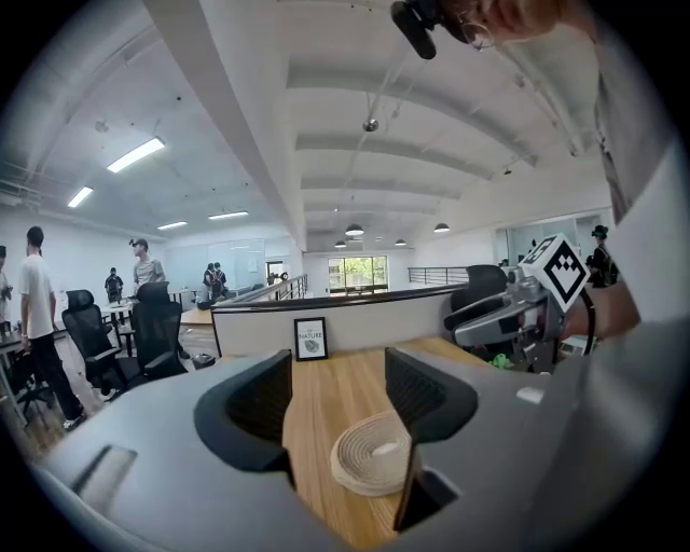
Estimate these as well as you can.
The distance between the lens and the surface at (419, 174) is 406 cm.
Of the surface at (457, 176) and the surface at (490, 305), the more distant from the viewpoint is the surface at (457, 176).
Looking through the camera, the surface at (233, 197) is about 425 cm away.
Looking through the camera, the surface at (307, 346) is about 73 cm away.
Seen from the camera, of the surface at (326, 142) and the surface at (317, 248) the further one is the surface at (317, 248).
